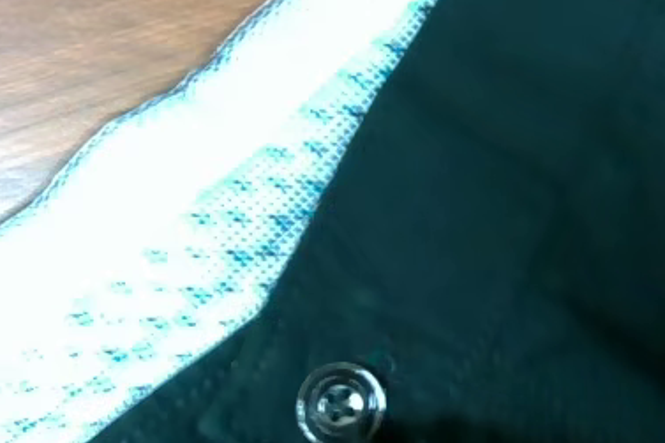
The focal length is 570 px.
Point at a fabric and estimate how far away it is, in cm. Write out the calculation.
Pixel: (97, 292)
Edge pixels: (74, 158), (220, 339)
Size in pixels = √((220 - 74)² + (339 - 158)²) = 233 px
Real size ≈ 4.6 cm
Distance = focal length × real size / size in pixels = 570 × 4.6 / 233 = 11.3 cm
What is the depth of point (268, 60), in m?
0.116
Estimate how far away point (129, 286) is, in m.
0.111
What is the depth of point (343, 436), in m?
0.108
